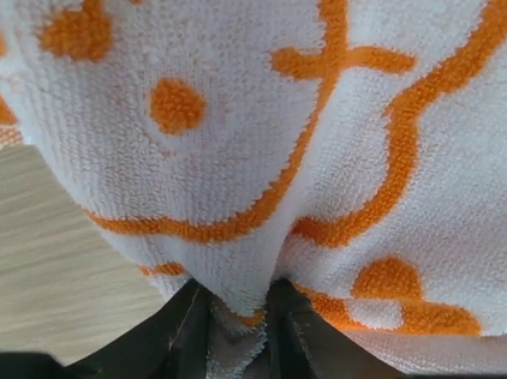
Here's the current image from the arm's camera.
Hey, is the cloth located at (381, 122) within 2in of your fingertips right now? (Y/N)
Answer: N.
